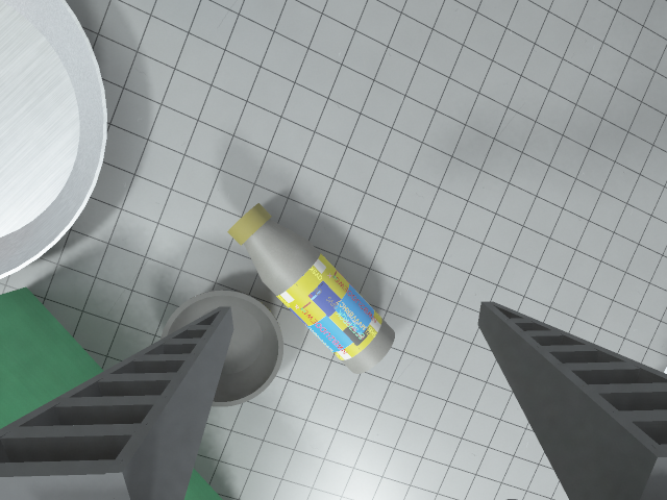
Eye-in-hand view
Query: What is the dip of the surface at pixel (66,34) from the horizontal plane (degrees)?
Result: 42
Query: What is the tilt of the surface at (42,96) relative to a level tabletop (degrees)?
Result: 0
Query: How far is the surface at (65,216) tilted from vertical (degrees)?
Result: 45
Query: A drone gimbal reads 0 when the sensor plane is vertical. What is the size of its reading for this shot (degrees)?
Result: 81
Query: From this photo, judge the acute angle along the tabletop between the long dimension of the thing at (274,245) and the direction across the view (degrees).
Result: 47
